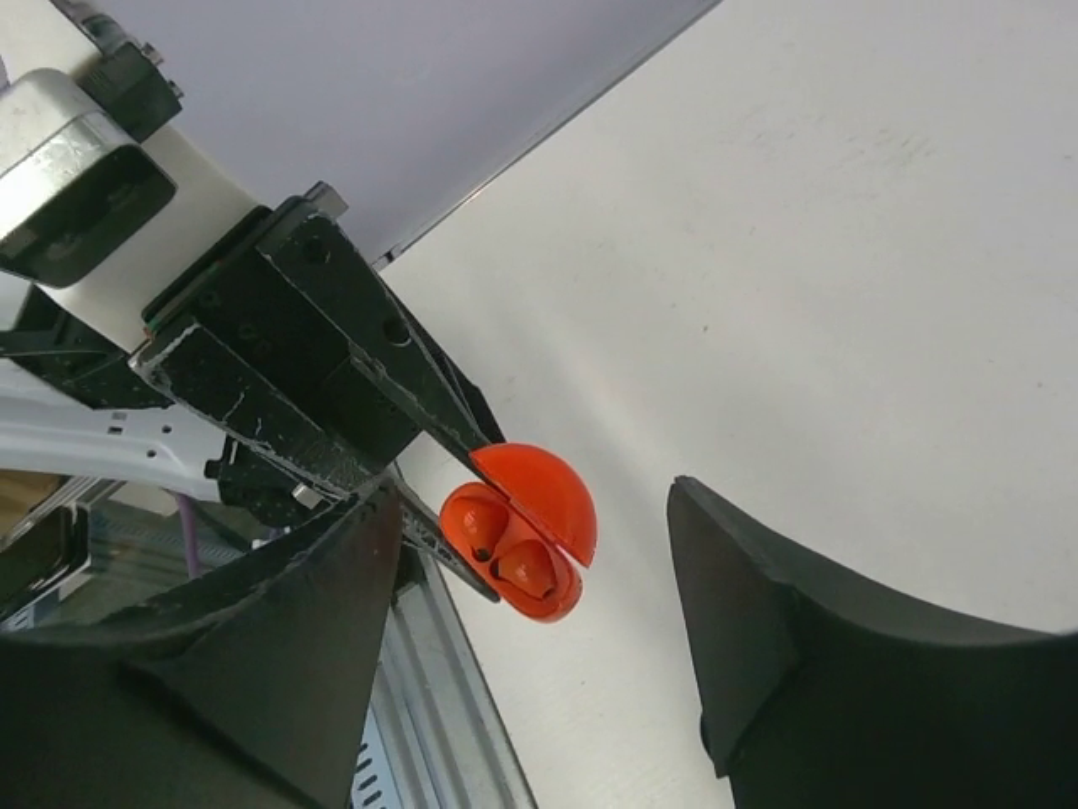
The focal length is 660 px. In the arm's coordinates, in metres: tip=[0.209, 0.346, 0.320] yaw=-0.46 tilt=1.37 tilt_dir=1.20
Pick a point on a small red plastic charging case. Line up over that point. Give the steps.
Small red plastic charging case: pixel (522, 530)
Going straight down, the gripper lands at: (583, 523)
Gap right in the image: about -0.021 m
Gap up in the image: about 0.003 m
Image right, in the arm's axes = (cos(yaw), sin(yaw)) = (cos(-0.46), sin(-0.46)) = (0.896, -0.444)
Image up, in the arm's axes = (-sin(yaw), cos(yaw)) = (0.444, 0.896)
Move = gap right * image right + gap up * image up = -0.021 * (0.896, -0.444) + 0.003 * (0.444, 0.896) = (-0.017, 0.012) m
Target = tip + move = (0.209, 0.346) + (-0.017, 0.012) = (0.192, 0.358) m
Length of the move = sqrt((-0.017)^2 + 0.012^2) = 0.021 m
Already lined up (within 0.02 m)? 0.021 >= 0.02, so no
